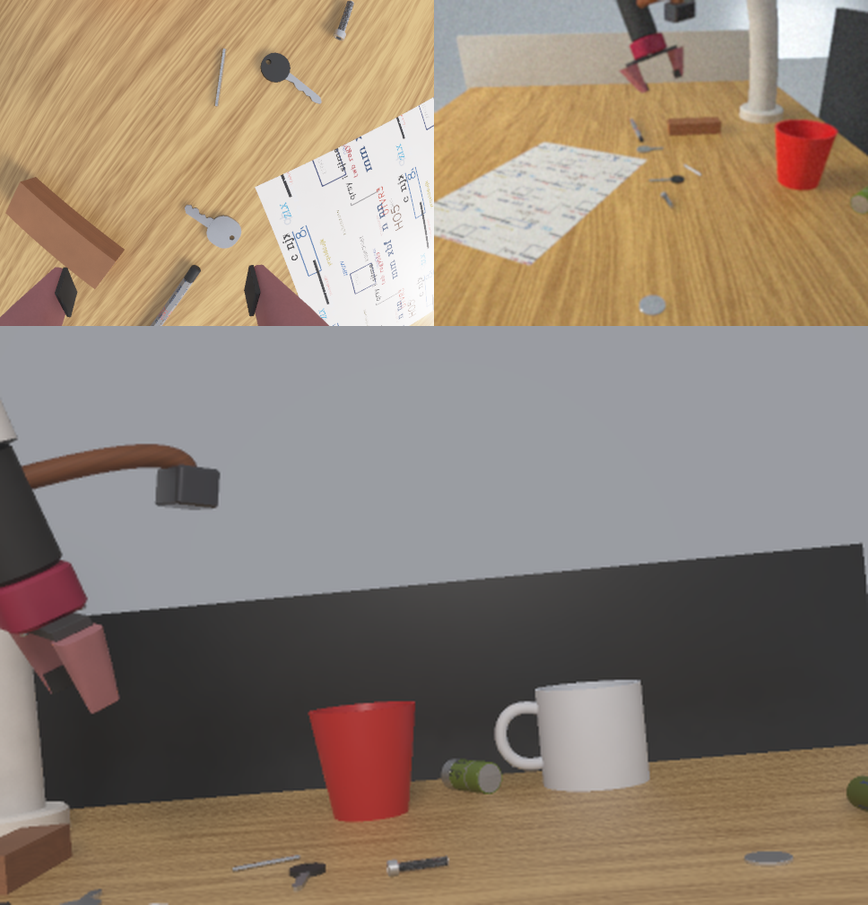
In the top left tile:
I want to know how far the block at [63, 231] is from the camera. (Unit: mm) Answer: 218 mm.
What lateral offset do the fingertips have to make up to be aligned with the block at [63, 231]? (Unit: mm) Answer: Left: 81 mm.
